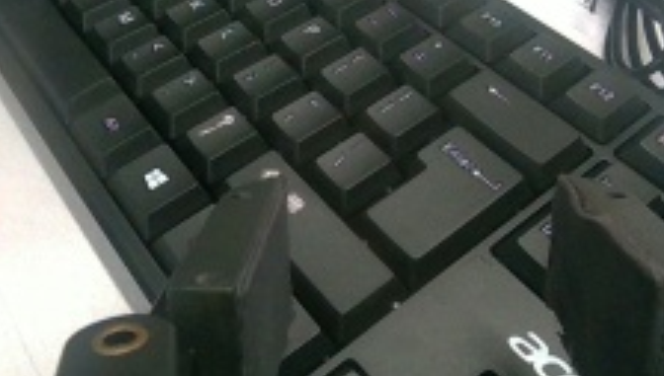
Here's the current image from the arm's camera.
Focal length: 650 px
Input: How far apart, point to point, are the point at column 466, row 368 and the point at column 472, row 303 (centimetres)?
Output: 1.4 centimetres
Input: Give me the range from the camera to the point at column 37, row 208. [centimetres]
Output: 17.6 centimetres
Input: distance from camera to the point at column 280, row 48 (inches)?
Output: 7.1 inches
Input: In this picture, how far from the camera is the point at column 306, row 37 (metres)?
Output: 0.179 metres
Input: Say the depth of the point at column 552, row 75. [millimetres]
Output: 161 millimetres
